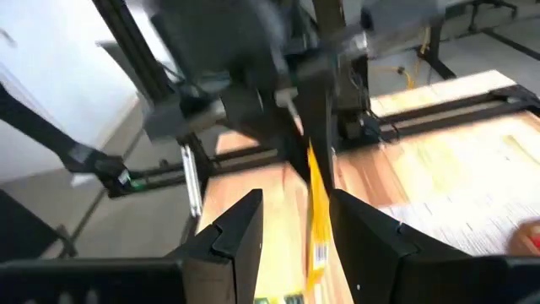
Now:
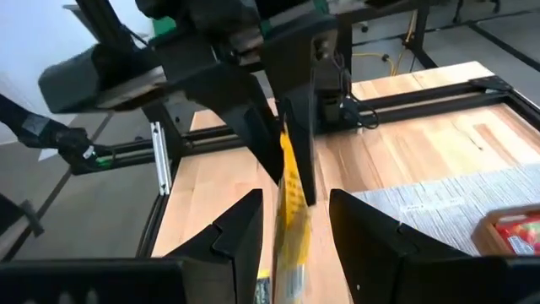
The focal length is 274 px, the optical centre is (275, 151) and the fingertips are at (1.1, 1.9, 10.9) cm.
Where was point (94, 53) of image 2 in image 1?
[181, 103]
